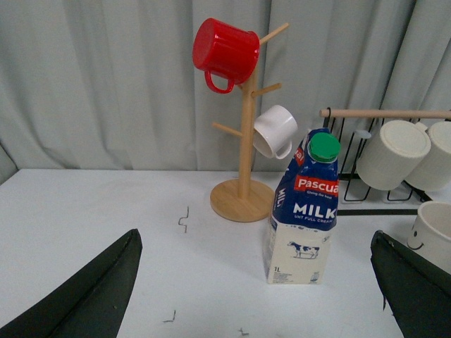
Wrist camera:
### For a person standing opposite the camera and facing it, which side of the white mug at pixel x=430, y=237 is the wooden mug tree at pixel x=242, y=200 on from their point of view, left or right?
Right

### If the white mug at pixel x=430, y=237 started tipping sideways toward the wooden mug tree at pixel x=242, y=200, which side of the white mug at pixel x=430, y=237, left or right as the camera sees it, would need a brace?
Left

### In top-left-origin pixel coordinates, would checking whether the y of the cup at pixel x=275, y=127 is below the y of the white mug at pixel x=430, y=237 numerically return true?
Yes

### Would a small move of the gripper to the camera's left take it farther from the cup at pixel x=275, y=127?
Yes

